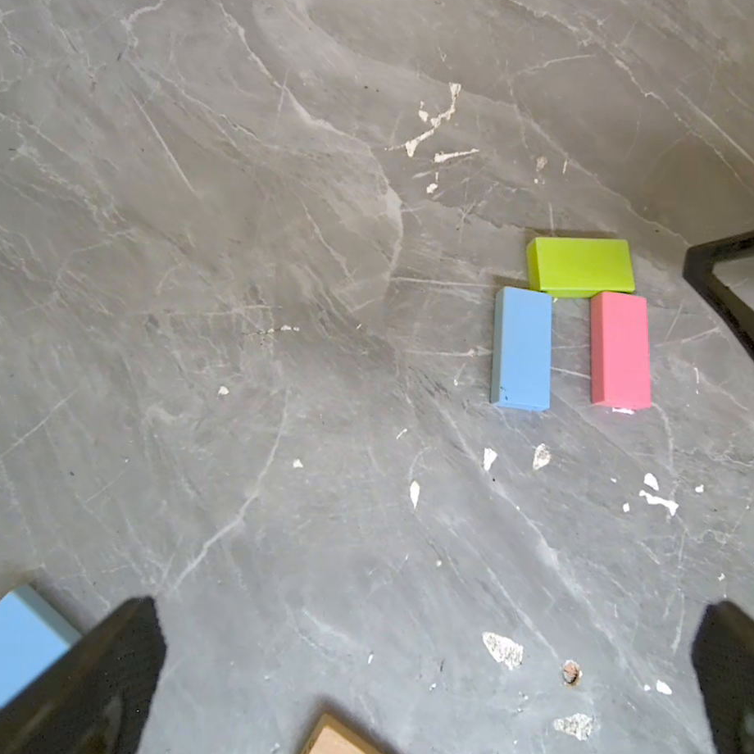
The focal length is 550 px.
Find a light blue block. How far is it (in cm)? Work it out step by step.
Location: (520, 361)
Edge pixels: (520, 408), (525, 289)
Apparent size = sqrt((525 - 520)^2 + (408 - 289)^2) = 119 px
Physical size: about 6.1 cm
Distance = focal length * physical size / apparent size = 550 * 6.1 / 119 = 28.2 cm
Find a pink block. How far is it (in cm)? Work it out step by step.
Location: (619, 312)
Edge pixels: (621, 293), (621, 407)
Apparent size = 407 - 293 = 114 px
Physical size: about 6.1 cm
Distance = focal length * physical size / apparent size = 550 * 6.1 / 114 = 29.4 cm
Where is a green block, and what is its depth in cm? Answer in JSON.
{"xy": [574, 268], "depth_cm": 31.6}
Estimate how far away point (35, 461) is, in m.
0.25
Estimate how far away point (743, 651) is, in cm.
7.7
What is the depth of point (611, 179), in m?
0.36
